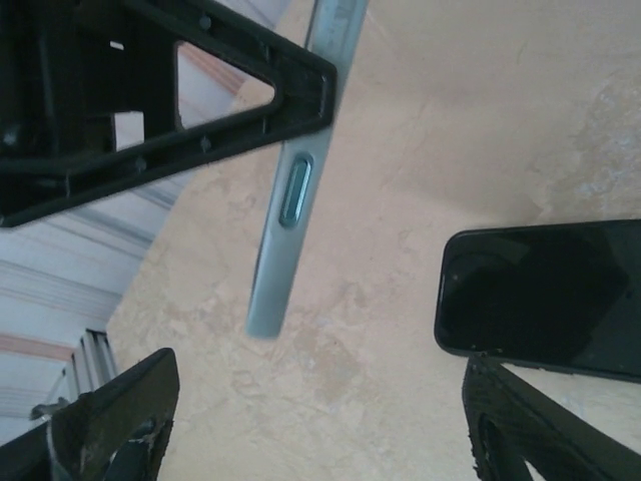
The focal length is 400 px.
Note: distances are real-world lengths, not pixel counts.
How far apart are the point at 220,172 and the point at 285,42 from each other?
1.506 feet

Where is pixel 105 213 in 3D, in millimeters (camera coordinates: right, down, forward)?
(-329, -37, 608)

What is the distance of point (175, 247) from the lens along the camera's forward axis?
21.02 inches

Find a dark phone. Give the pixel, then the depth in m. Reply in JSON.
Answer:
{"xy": [541, 295], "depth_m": 0.200}

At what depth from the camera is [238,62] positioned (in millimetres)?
89

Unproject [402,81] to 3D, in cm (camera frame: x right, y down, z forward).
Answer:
(7.5, -13.9, 34.9)

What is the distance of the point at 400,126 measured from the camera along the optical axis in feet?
1.079

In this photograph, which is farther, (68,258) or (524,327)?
(68,258)

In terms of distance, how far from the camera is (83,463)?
0.199ft

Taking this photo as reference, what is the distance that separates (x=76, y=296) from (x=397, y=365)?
57.4 centimetres

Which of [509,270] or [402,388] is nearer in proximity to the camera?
[509,270]

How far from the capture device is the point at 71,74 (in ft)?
0.259

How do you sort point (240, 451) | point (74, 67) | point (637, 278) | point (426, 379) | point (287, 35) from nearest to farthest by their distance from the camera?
point (74, 67), point (637, 278), point (426, 379), point (240, 451), point (287, 35)

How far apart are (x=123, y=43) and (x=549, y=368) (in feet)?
0.705

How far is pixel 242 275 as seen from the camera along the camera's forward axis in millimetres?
400

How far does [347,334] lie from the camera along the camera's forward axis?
0.284 meters

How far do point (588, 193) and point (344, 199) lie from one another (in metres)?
0.179

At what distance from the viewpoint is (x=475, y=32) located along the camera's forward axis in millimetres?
313
